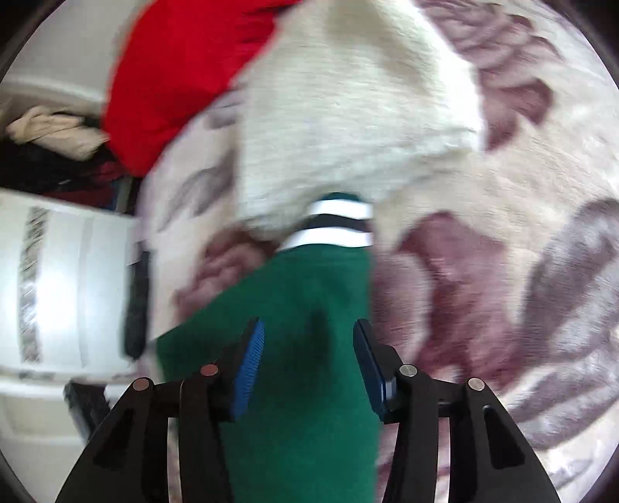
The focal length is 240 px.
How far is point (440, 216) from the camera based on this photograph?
23.3 centimetres

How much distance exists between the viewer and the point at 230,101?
17.59 inches

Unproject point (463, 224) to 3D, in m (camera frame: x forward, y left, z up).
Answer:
(0.217, -0.167, 0.040)

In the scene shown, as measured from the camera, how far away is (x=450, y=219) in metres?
0.226

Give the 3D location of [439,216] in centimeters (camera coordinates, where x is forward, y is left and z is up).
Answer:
(23.4, -14.5, 5.0)

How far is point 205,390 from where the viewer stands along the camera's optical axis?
0.066m

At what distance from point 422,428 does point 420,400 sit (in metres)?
0.012

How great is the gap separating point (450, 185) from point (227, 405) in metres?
0.283

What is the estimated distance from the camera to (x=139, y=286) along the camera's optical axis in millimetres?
528

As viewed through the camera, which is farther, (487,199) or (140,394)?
(487,199)

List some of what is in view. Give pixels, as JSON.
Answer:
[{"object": "green fleece garment", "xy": [310, 310]}]

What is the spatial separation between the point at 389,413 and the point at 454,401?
0.025 m

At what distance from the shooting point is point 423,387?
6.7cm

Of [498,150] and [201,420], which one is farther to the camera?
[498,150]

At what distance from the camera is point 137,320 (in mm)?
512

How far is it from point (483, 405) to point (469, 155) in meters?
0.273

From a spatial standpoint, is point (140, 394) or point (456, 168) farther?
point (456, 168)

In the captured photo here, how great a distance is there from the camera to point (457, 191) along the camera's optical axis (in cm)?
22.4
